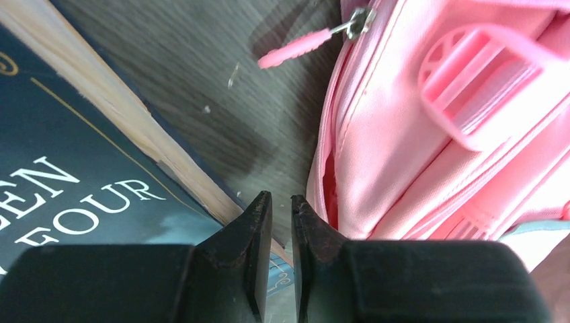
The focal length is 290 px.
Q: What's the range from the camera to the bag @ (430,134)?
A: 10.8 centimetres
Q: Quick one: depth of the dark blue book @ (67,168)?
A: 10.8 centimetres
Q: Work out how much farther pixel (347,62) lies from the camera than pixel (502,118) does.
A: 2.5 centimetres
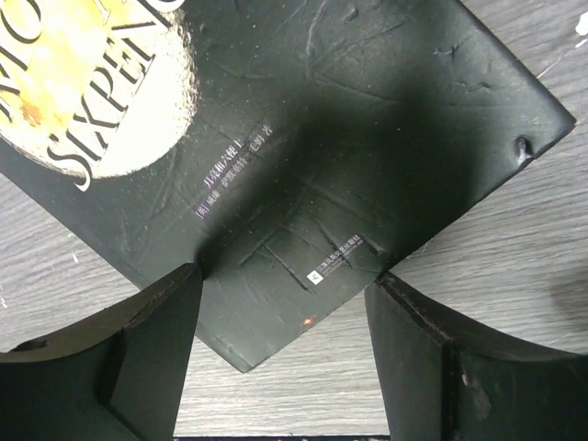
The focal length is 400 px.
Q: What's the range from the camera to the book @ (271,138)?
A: 12.0 centimetres
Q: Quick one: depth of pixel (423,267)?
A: 14.3 centimetres
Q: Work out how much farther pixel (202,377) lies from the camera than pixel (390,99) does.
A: 10.0 centimetres
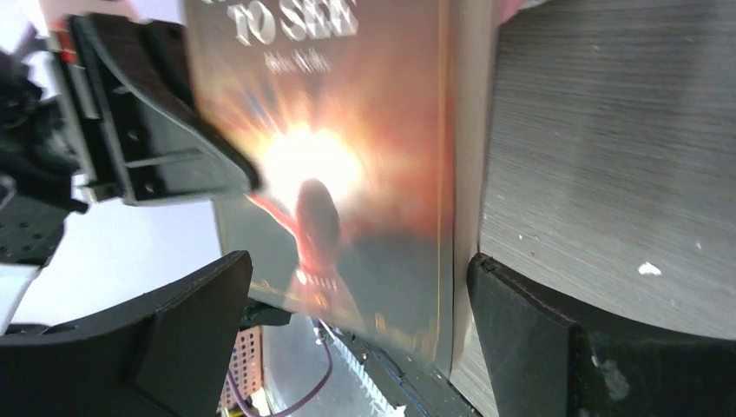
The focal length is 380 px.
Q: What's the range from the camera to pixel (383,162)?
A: 14.1 centimetres
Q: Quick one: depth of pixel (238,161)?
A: 18.5 centimetres
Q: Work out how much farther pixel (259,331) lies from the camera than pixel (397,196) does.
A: 74.7 centimetres
